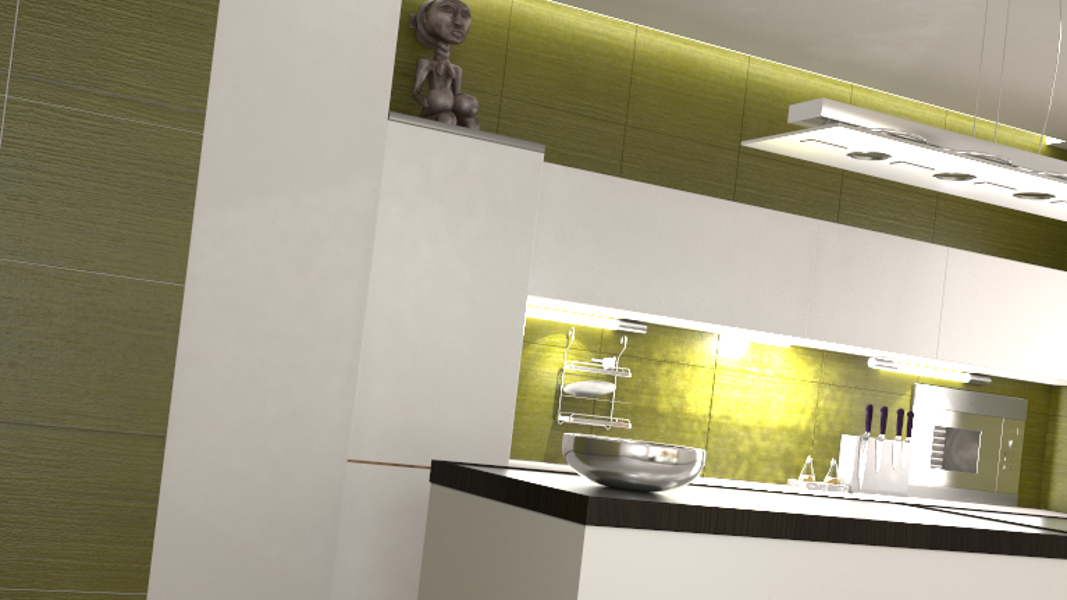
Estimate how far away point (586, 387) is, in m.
4.310
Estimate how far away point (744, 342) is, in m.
4.735
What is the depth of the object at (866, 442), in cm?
478.1
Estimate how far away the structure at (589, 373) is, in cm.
438.7
